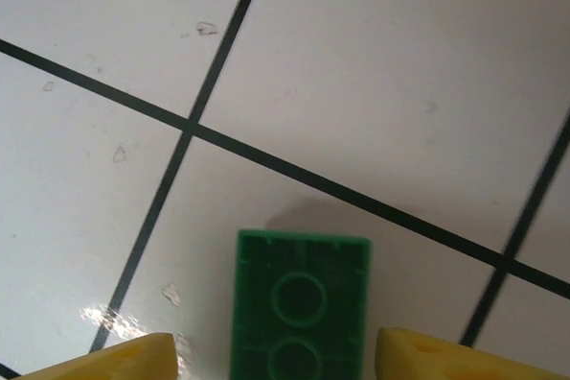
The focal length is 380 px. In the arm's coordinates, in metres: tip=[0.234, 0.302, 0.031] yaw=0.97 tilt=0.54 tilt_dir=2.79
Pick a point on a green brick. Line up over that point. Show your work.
Green brick: at (297, 331)
Spot straight below the gripper: (274, 351)
Error right in the picture ~ 0.006 m
Error up in the picture ~ 0.005 m
Picture right, in the arm's axes = (cos(yaw), sin(yaw)) = (cos(0.97), sin(0.97)) = (0.565, 0.825)
Picture up, in the arm's axes = (-sin(yaw), cos(yaw)) = (-0.825, 0.565)
Move = error right * picture right + error up * picture up = 0.006 * (0.565, 0.825) + 0.005 * (-0.825, 0.565) = (-0.001, 0.008) m
Goal = tip + move = (0.234, 0.302) + (-0.001, 0.008) = (0.233, 0.310) m
Distance to move = sqrt((-0.001)**2 + 0.008**2) = 0.008 m
Already lined up (within 0.02 m)? 0.008 < 0.02, so yes
